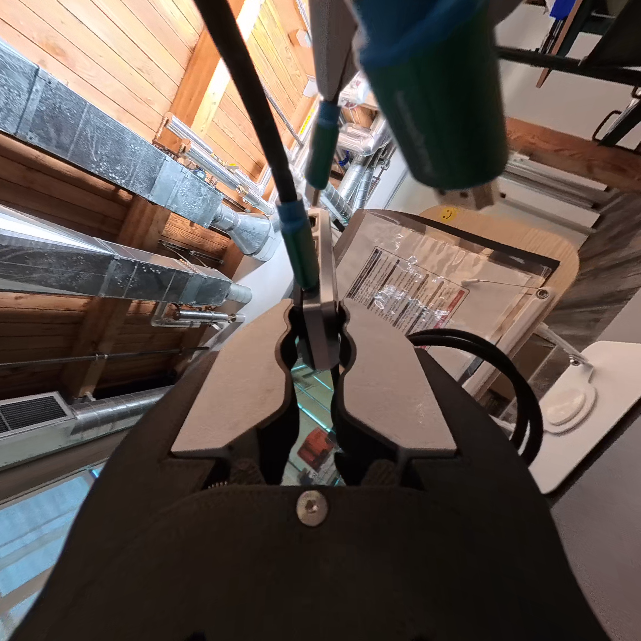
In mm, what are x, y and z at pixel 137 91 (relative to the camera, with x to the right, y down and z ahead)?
(-1307, -1639, 1923)

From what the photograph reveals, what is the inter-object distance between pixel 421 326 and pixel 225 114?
303.6cm

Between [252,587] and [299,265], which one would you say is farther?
[299,265]

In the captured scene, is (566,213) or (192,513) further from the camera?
(566,213)

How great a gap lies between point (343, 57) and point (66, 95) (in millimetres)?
1918

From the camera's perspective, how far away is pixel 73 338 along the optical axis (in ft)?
8.213

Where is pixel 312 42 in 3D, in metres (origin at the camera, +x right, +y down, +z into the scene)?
(-0.003, -0.097, 0.094)

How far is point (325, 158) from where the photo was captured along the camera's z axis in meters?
0.125

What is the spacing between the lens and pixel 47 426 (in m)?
1.872

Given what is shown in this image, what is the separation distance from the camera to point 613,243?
2504mm

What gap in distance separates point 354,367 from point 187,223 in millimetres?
3233

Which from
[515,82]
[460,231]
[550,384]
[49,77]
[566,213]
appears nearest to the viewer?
[460,231]

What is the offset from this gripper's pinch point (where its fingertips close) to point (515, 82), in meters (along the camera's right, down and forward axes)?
(2.818, -3.436, 3.746)

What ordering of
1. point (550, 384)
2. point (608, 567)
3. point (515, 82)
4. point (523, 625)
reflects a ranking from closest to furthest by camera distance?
1. point (523, 625)
2. point (608, 567)
3. point (550, 384)
4. point (515, 82)

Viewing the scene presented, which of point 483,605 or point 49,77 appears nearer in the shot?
point 483,605

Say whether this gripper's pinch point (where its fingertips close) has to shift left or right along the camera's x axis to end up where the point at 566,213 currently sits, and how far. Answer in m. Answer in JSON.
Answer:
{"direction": "right", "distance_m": 2.950}

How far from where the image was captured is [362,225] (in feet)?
1.649

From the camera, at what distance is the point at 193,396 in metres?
0.077

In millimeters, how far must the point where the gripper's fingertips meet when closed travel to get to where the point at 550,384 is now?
2542

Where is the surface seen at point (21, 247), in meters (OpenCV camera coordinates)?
(-1.482, -0.361, 1.332)

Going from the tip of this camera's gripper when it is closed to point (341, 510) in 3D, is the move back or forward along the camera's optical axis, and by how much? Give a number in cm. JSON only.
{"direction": "back", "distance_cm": 9.4}

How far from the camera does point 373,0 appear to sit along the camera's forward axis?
5.2cm

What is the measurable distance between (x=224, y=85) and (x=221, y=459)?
2.828m

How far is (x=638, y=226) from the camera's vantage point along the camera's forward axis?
2265 mm

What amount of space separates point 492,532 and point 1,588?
10.644ft

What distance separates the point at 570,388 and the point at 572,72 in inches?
70.71

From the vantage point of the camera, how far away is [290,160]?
2.885 meters
